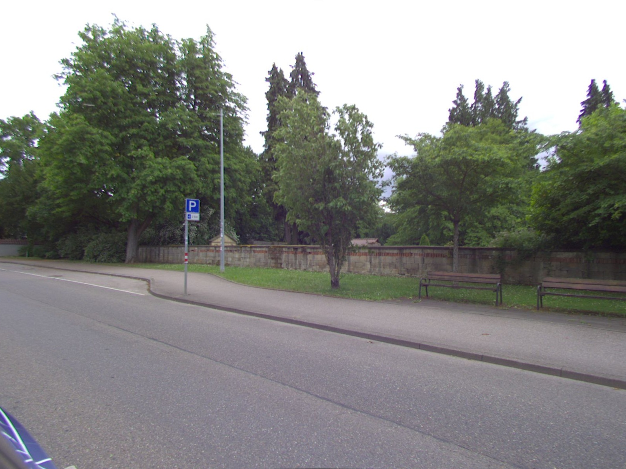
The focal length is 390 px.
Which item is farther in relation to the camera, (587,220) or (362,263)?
(362,263)

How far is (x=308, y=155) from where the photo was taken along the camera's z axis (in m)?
11.6

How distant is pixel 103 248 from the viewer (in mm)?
31509

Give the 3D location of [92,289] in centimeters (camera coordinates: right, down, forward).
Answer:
(-810, 195, 1454)

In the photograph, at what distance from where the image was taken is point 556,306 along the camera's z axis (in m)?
9.64

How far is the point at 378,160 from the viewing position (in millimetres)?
13620

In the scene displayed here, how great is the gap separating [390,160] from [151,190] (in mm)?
18002

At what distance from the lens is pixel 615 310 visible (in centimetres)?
915

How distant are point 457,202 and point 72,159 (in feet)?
72.7

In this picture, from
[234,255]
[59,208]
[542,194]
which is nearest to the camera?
[542,194]

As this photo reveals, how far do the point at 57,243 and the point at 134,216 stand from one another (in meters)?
20.6

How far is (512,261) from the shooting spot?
557 inches

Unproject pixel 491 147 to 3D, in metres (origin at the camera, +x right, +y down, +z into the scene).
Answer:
(5.41, -2.57, 11.72)

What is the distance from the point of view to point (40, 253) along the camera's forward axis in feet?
127

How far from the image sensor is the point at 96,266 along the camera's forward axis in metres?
28.9

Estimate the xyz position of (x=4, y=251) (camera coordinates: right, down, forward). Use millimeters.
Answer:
(-34924, 1811, 44942)

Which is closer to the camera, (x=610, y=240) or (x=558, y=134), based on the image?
(x=558, y=134)

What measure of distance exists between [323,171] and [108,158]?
1812 centimetres

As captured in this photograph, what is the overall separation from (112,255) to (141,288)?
18539 mm

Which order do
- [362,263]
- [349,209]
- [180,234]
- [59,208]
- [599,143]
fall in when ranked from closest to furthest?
[349,209], [599,143], [362,263], [180,234], [59,208]

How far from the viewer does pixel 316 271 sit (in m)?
19.9

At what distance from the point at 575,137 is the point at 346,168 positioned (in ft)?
20.8

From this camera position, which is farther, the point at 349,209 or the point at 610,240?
the point at 610,240
